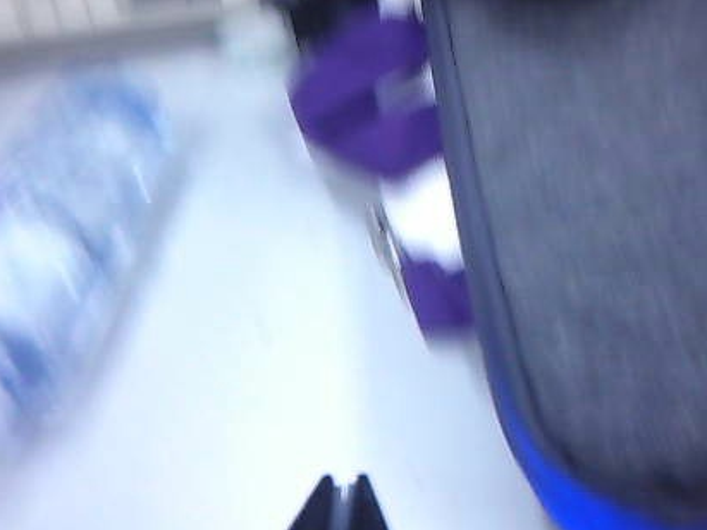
Q1. Give the lateral move that would center the gripper on the bottle. Use cm.
A1. left: 13.6

Q2. In gripper-forward terms, how far away is the bottle from the tips in cm? Just the number.
A2. 14.2

